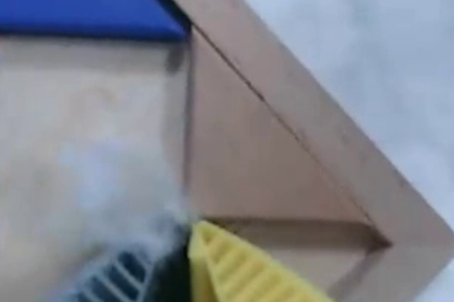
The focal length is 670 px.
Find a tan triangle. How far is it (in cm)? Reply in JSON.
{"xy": [252, 171], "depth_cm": 12.3}
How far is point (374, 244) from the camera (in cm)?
12.6
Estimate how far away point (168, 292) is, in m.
0.116
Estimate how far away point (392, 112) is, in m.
0.133
